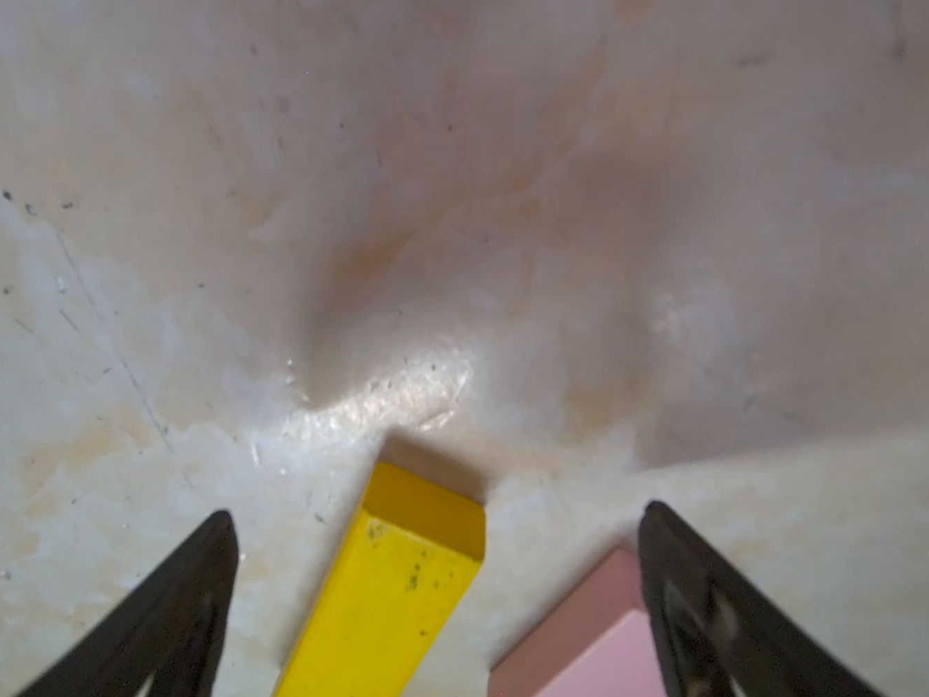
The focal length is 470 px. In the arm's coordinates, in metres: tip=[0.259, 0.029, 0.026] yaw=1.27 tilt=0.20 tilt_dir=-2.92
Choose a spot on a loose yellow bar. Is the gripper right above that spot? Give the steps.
Loose yellow bar: at (393, 596)
Spot straight below the gripper: (433, 512)
Offset right in the image ≈ -0.008 m
Offset up in the image ≈ -0.020 m
Image right, in the arm's axes = (cos(yaw), sin(yaw)) = (cos(1.27), sin(1.27)) = (0.296, 0.955)
Image up, in the arm's axes = (-sin(yaw), cos(yaw)) = (-0.955, 0.296)
Move = offset right * image right + offset up * image up = -0.008 * (0.296, 0.955) + (-0.020) * (-0.955, 0.296) = (0.017, -0.014) m
New position = tip + move = (0.259, 0.029) + (0.017, -0.014) = (0.276, 0.015) m
Distance to move = sqrt(0.017^2 + (-0.014)^2) = 0.022 m
Lined up (within 0.02 m)? 0.022 >= 0.02, so no
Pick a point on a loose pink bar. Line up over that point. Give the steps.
Loose pink bar: at (588, 632)
Spot straight below the gripper: (433, 512)
Offset right in the image ≈ 0.036 m
Offset up in the image ≈ -0.026 m
Image right, in the arm's axes = (cos(yaw), sin(yaw)) = (cos(1.27), sin(1.27)) = (0.296, 0.955)
Image up, in the arm's axes = (-sin(yaw), cos(yaw)) = (-0.955, 0.296)
Move = offset right * image right + offset up * image up = 0.036 * (0.296, 0.955) + (-0.026) * (-0.955, 0.296) = (0.035, 0.027) m
New position = tip + move = (0.259, 0.029) + (0.035, 0.027) = (0.294, 0.056) m
Distance to move = sqrt(0.035^2 + 0.027^2) = 0.044 m
Already lined up (within 0.02 m)? 0.044 >= 0.02, so no
